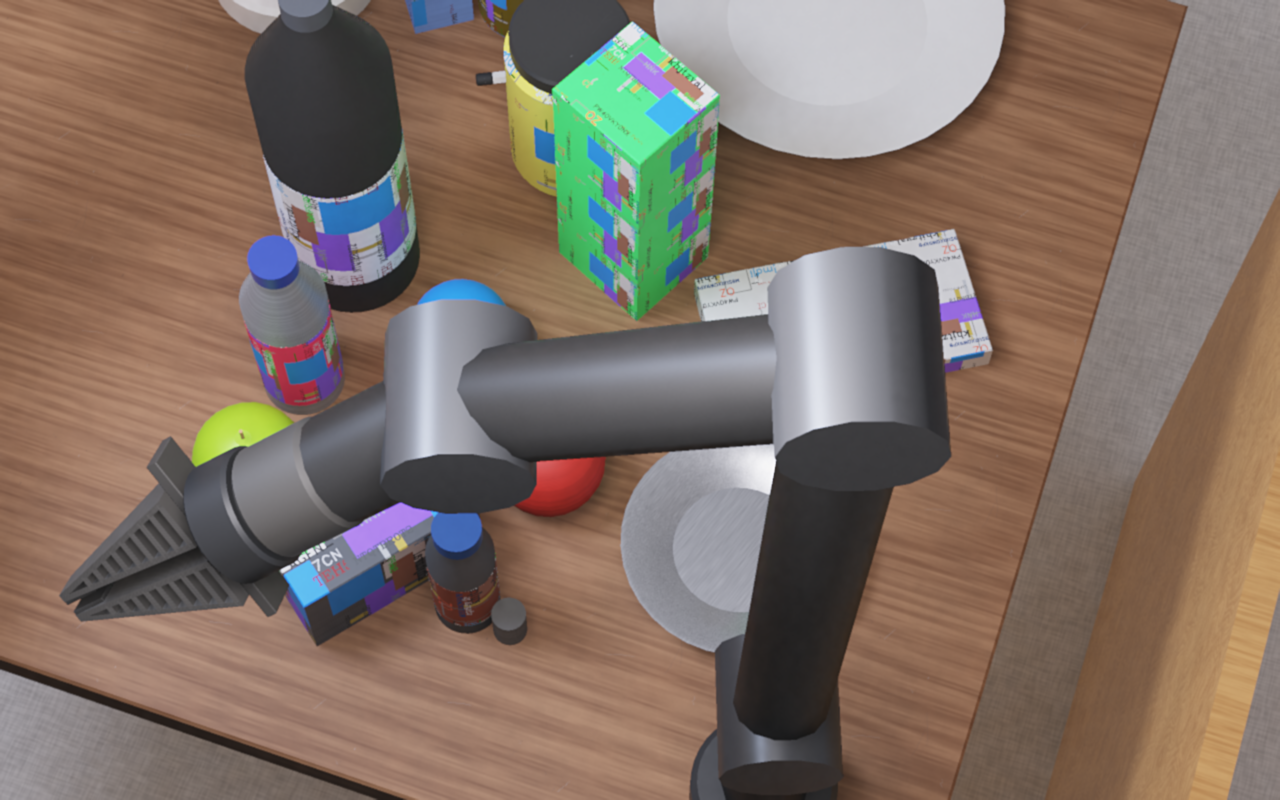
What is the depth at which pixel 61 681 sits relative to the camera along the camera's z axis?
154.9cm

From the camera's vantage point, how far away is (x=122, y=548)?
114.1cm

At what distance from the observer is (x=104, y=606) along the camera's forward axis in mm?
1167

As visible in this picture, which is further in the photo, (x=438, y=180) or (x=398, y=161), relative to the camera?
(x=438, y=180)

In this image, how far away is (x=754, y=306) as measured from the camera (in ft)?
5.367

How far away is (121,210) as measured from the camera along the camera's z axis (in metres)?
1.687

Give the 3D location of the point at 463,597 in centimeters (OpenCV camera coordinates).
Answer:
(-10.8, 12.1, 150.0)

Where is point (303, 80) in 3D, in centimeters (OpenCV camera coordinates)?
(-19.5, -18.5, 142.4)

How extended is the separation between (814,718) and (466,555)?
10.30 inches

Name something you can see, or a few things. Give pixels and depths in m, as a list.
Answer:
- cylinder (509, 621): 1.535 m

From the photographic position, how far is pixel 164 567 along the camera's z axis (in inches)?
45.60

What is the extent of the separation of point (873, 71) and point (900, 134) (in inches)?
2.49

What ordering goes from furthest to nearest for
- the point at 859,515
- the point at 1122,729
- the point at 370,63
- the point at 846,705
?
the point at 1122,729 → the point at 846,705 → the point at 370,63 → the point at 859,515

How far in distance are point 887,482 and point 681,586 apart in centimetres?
60.9

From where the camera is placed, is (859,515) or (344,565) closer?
(859,515)

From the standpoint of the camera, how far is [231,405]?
61.92 inches

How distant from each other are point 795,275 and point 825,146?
0.751 meters

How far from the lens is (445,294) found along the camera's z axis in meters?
1.591
